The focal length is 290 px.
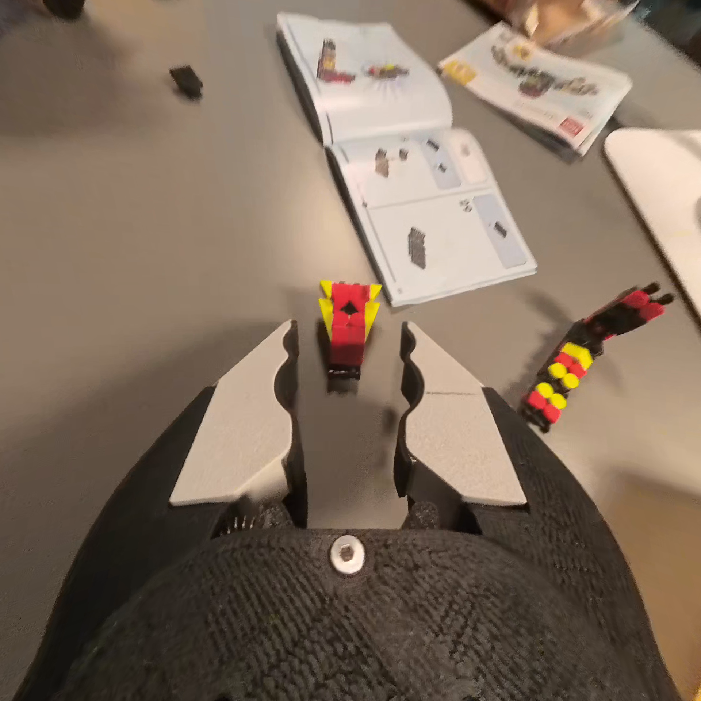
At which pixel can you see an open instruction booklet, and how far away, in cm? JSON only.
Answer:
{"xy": [417, 171], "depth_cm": 19.7}

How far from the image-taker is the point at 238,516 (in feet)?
0.210

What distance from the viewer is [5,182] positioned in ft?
0.556

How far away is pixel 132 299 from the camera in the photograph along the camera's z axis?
0.155 m

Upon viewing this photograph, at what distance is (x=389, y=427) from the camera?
148 mm

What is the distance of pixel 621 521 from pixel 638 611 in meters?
0.138

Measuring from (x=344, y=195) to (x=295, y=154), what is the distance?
0.155 ft

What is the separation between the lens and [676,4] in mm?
2102

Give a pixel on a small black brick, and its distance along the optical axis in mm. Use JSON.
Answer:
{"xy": [186, 79], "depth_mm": 202}

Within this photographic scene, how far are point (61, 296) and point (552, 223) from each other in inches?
11.92

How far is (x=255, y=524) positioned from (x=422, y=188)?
20.6 centimetres

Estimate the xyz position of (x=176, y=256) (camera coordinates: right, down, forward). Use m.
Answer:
(-0.098, -0.053, 0.166)

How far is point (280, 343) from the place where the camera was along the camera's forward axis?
114 millimetres

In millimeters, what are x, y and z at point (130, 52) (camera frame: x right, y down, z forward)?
(-162, -220, 217)

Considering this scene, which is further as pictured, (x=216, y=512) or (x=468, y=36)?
(x=468, y=36)

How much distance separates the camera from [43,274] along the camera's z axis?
0.154 m

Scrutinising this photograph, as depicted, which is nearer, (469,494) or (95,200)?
(469,494)

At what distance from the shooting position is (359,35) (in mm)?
250
